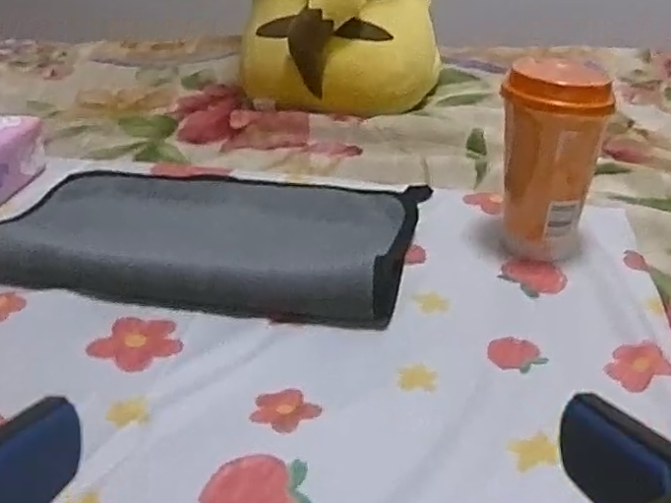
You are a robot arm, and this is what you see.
[request] If a flash went off at the camera, which object would its light reach first, the Pikachu plush or the orange cup?
[reply] the orange cup
[request] If the only one of the Pikachu plush and the orange cup left unmoved is the one nearest the lens, is the orange cup left unmoved?
[reply] yes
[request] If this photo were printed on thin paper and viewed through the back against a light, would the Pikachu plush appear to the right or left of the orange cup?
[reply] right
[request] If the camera pans steadily, which direction, left or right, makes the orange cup drop out of view soonest?
[reply] left
